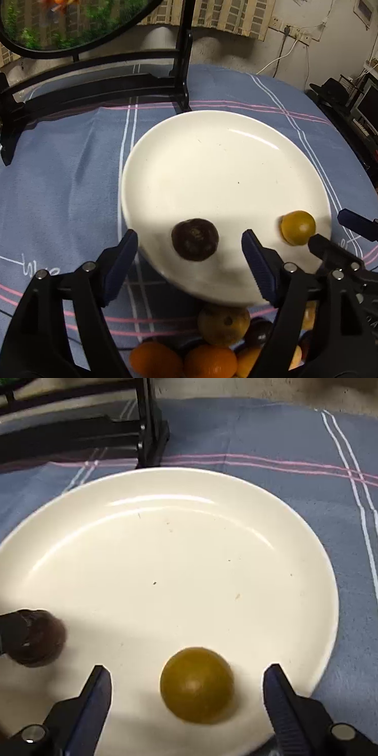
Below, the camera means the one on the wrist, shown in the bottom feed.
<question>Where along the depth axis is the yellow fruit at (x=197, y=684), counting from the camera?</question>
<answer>5.7 inches.</answer>
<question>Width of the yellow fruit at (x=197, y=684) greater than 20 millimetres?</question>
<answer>Yep.</answer>
